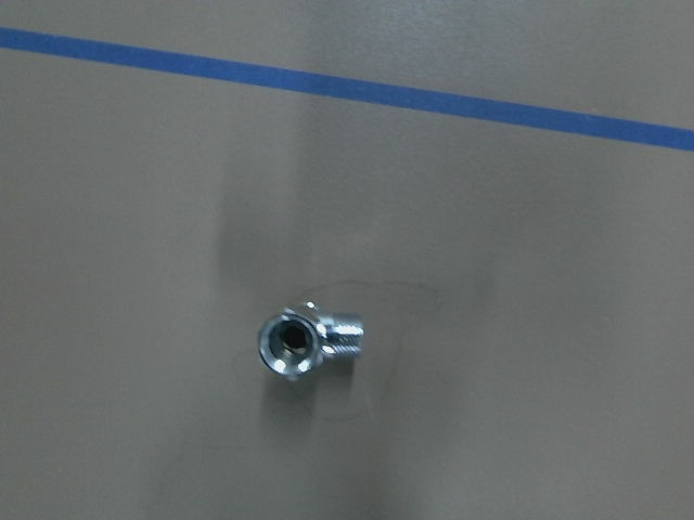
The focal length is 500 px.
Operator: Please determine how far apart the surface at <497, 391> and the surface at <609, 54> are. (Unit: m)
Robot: ~0.175 meters.
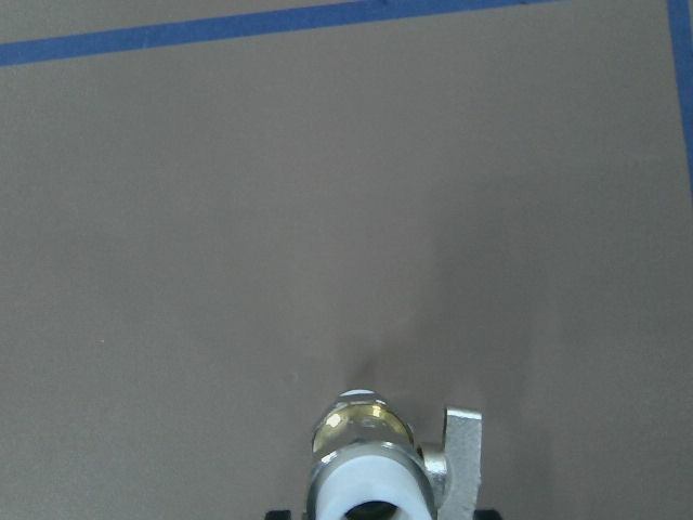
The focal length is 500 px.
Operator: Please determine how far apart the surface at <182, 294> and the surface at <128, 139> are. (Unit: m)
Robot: ~0.075 meters.
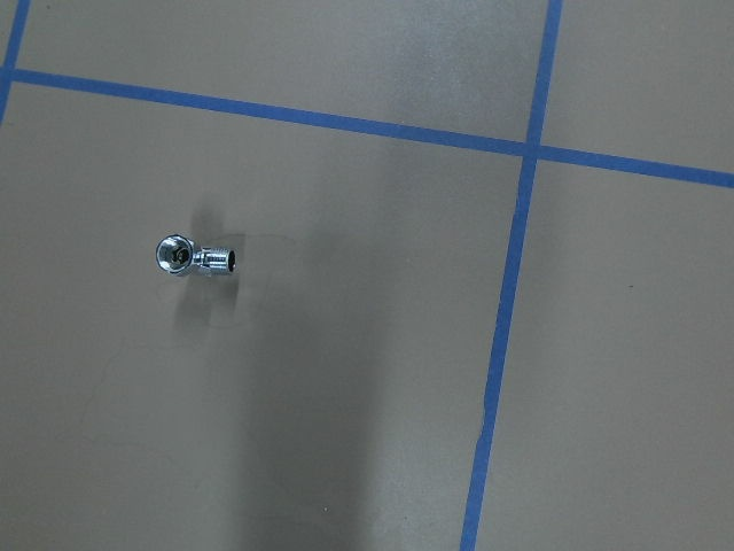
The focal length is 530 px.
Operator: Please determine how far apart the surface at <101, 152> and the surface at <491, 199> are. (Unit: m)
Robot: ~0.292 meters.
